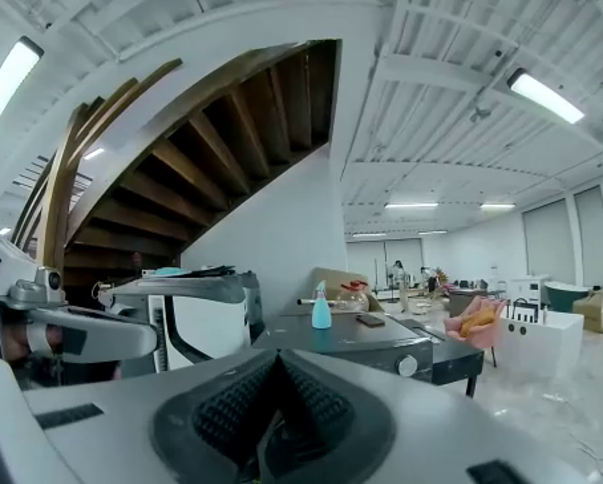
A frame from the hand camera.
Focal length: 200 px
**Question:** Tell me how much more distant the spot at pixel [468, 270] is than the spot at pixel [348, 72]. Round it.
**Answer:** approx. 3.5 meters

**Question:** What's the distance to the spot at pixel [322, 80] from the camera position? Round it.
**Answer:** approx. 1.4 meters

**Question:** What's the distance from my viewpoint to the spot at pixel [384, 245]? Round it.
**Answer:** approx. 6.0 meters

